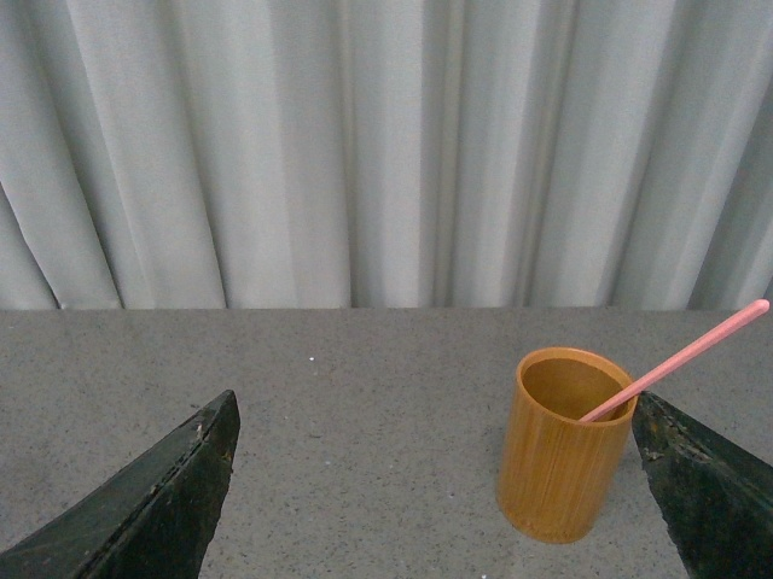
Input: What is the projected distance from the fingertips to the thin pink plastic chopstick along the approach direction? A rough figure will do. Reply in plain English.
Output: Still 16 cm.
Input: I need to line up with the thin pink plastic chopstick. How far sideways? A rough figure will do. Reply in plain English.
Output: 18 cm to the right or so.
